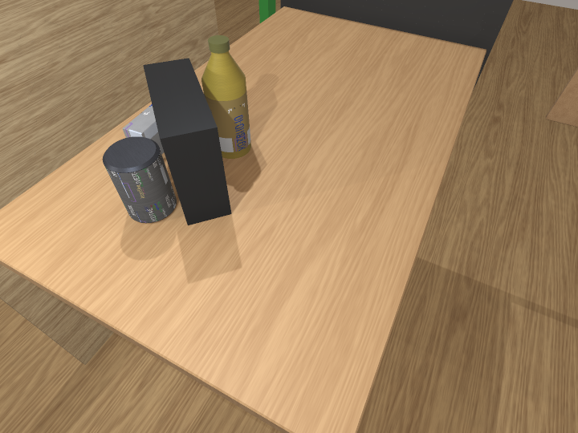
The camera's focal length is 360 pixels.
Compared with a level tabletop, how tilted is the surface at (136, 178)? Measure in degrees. ~90°
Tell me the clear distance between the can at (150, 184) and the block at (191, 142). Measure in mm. ~7 mm
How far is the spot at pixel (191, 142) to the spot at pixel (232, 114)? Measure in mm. ~158 mm
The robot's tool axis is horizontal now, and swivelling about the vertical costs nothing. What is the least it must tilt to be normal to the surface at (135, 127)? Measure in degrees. ~89°
